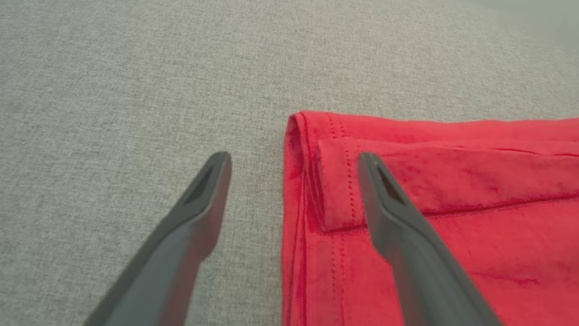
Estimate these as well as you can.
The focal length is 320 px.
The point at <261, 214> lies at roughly 149 mm from the camera.
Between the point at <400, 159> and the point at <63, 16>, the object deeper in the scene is the point at <63, 16>.
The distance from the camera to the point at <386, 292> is 134 mm.
